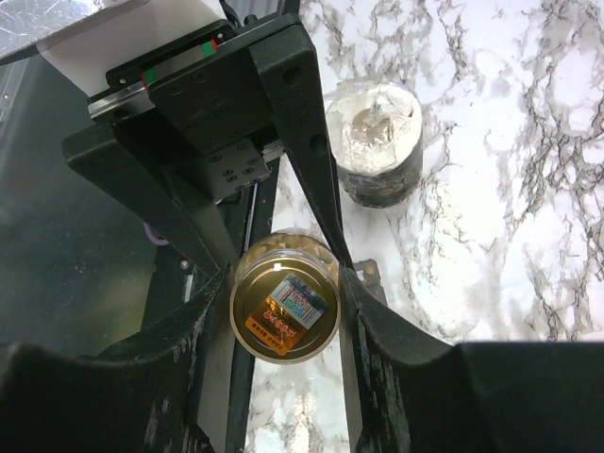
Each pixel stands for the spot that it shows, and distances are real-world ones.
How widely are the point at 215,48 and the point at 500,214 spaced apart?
37.0cm

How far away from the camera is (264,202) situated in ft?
1.593

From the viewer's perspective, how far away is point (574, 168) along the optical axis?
396mm

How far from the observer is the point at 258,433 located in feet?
0.264

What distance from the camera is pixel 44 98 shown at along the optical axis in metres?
0.662

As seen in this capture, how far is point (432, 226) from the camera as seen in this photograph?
418mm

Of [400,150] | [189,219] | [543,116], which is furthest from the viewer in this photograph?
[543,116]

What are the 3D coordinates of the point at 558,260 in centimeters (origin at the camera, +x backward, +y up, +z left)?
(-37.5, -3.2, -26.0)

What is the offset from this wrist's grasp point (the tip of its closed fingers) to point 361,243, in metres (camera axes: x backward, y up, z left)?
(-0.285, 0.002, -0.073)

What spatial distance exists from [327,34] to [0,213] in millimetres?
601

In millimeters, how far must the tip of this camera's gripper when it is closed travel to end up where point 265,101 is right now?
75

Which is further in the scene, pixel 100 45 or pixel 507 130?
pixel 507 130

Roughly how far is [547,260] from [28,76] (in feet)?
2.936

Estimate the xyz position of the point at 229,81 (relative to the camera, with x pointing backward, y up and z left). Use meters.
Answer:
(-0.139, 0.055, 0.028)

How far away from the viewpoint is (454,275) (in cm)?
39.7

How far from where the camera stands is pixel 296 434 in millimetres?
392

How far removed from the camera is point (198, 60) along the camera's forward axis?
13.0cm

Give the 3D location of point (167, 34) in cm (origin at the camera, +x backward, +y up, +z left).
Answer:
(-12.8, 6.8, 4.8)

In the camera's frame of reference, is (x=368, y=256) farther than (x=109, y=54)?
Yes

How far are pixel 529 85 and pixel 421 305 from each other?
0.961 feet

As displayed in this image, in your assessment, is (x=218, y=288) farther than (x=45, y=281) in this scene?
No

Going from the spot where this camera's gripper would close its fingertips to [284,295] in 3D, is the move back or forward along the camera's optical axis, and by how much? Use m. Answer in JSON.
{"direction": "back", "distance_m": 0.021}

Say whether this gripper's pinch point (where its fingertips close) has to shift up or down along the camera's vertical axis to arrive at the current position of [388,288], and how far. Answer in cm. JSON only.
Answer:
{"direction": "down", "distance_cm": 4.7}

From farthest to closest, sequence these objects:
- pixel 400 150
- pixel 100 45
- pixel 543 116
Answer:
pixel 543 116 → pixel 400 150 → pixel 100 45

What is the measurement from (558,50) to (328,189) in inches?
17.53

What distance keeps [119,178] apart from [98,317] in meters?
0.436

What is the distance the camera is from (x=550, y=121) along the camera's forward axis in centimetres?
41.7
